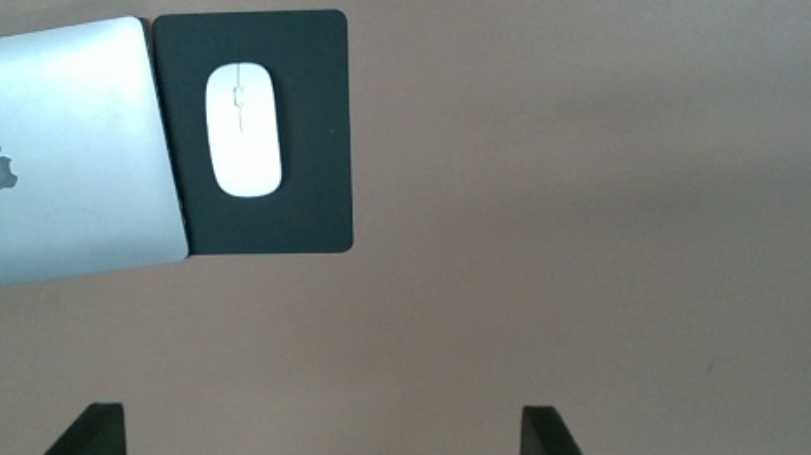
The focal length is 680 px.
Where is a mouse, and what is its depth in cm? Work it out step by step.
Location: (242, 118)
Opposite edges: (236, 62), (249, 197)
Apparent size = sqrt((249 - 236)^2 + (197 - 62)^2) = 136 px
Physical size: about 11.6 cm
Depth = focal length * physical size / apparent size = 680 * 11.6 / 136 = 58.0 cm
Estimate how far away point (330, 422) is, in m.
0.632
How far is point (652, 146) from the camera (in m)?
0.574
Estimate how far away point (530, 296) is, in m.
0.603
